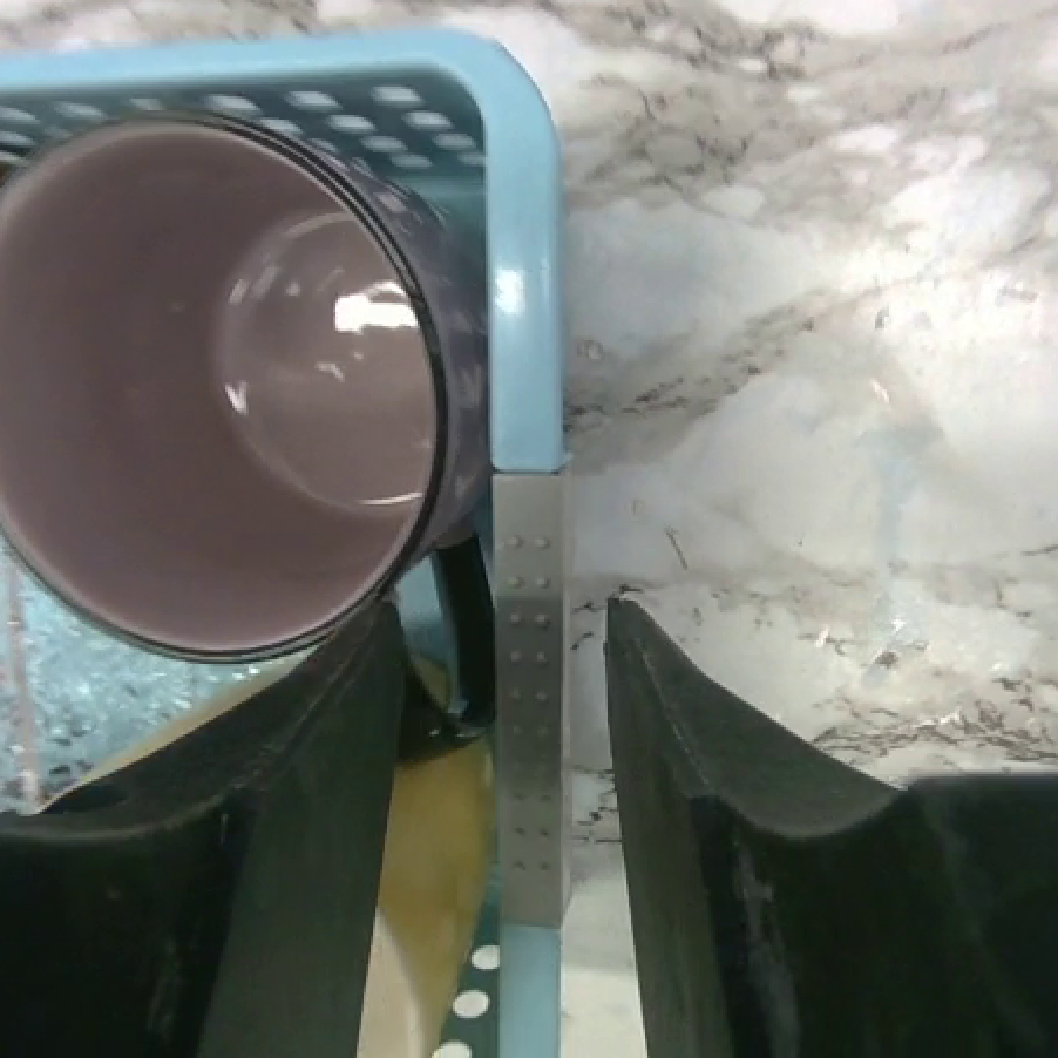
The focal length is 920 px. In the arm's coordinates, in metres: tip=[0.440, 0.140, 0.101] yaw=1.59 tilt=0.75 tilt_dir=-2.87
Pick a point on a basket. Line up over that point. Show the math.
Basket: at (435, 109)
Going straight down, the gripper lands at: (503, 622)
Gap right in the image ≈ -0.014 m
Gap up in the image ≈ 0.083 m
Image right, in the arm's axes = (cos(yaw), sin(yaw)) = (cos(1.59), sin(1.59)) = (-0.019, 1.000)
Image up, in the arm's axes = (-sin(yaw), cos(yaw)) = (-1.000, -0.019)
Move = gap right · image right + gap up · image up = -0.014 · (-0.019, 1.000) + 0.083 · (-1.000, -0.019) = (-0.083, -0.016) m
Goal = tip + move = (0.440, 0.140) + (-0.083, -0.016) = (0.357, 0.124) m
Length of the move = √((-0.083)² + (-0.016)²) = 0.085 m
Lined up to begin with (within 0.02 m)? 0.085 ≥ 0.02, so no
